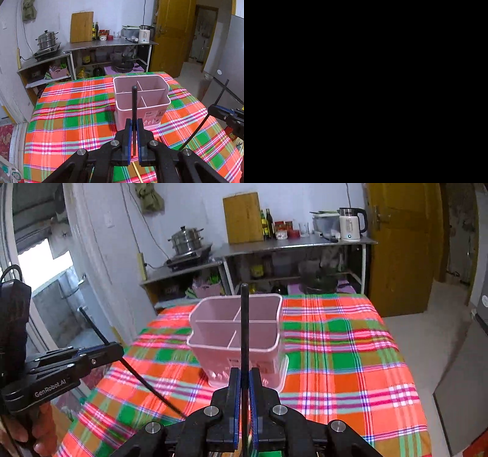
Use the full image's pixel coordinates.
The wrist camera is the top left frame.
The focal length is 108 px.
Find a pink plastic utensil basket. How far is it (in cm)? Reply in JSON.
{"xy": [141, 97], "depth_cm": 29.8}
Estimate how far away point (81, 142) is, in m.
0.266
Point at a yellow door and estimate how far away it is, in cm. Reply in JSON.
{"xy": [173, 29], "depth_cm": 140.2}
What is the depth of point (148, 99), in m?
0.311
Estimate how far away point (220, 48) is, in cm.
189.2
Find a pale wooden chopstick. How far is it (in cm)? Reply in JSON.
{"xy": [141, 179], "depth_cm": 20.5}
